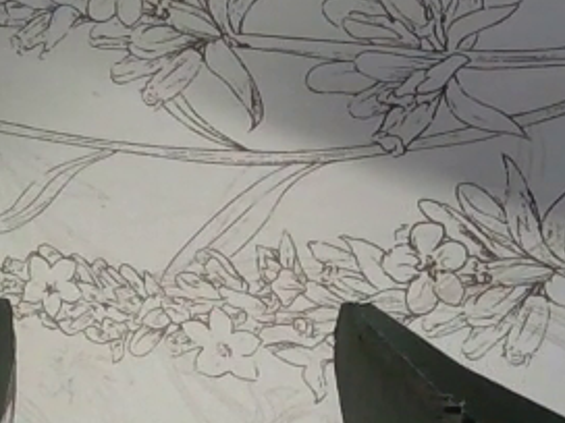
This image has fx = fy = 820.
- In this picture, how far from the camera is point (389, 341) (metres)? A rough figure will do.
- 0.12 metres
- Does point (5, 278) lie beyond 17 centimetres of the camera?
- Yes
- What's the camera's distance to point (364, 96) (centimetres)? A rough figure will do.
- 19 centimetres
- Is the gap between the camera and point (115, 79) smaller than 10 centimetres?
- No
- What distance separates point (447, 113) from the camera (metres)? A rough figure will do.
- 0.19 metres
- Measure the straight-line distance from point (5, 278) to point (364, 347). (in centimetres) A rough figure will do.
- 13 centimetres
